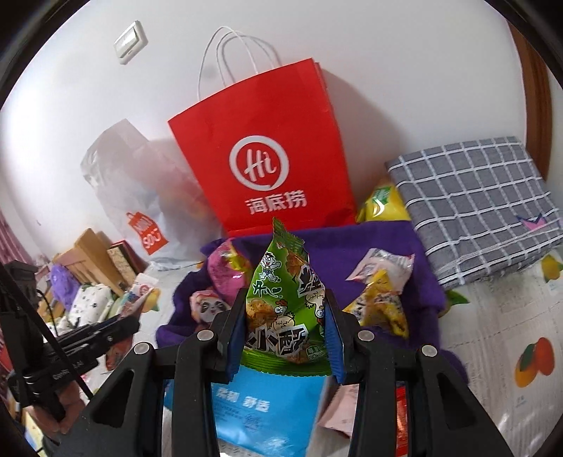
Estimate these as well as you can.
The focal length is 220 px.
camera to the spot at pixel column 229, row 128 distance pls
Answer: 25.4cm
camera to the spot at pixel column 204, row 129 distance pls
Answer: 25.9cm
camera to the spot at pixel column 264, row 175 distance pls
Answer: 29.2cm
